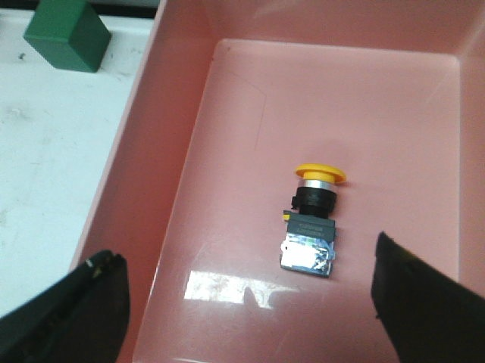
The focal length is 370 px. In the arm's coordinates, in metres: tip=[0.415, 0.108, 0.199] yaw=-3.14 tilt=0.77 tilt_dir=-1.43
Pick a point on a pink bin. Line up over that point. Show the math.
Pink bin: pixel (251, 90)
Spot straight below the gripper: (281, 308)
Offset right in the image: about -0.015 m
Offset up in the image: about 0.184 m
Image right, in the arm's axes = (cos(yaw), sin(yaw)) = (cos(-3.14), sin(-3.14)) = (-1.000, -0.002)
Image up, in the arm's axes = (-sin(yaw), cos(yaw)) = (0.002, -1.000)
Move = offset right * image right + offset up * image up = -0.015 * (-1.000, -0.002) + 0.184 * (0.002, -1.000) = (0.015, -0.184) m
Target = tip + move = (0.415, 0.108) + (0.015, -0.184) = (0.430, -0.076) m
Length of the move = sqrt(0.015^2 + (-0.184)^2) = 0.185 m
Lined up before the move (within 0.02 m)? 0.185 >= 0.02, so no
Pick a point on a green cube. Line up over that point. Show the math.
Green cube: pixel (66, 30)
Spot straight below the gripper: (281, 308)
Offset right in the image: about -0.169 m
Offset up in the image: about 0.229 m
Image right, in the arm's axes = (cos(yaw), sin(yaw)) = (cos(-3.14), sin(-3.14)) = (-1.000, -0.002)
Image up, in the arm's axes = (-sin(yaw), cos(yaw)) = (0.002, -1.000)
Move = offset right * image right + offset up * image up = -0.169 * (-1.000, -0.002) + 0.229 * (0.002, -1.000) = (0.169, -0.229) m
Target = tip + move = (0.415, 0.108) + (0.169, -0.229) = (0.584, -0.121) m
Length of the move = sqrt(0.169^2 + (-0.229)^2) = 0.285 m
Lined up before the move (within 0.02 m)? 0.285 >= 0.02, so no
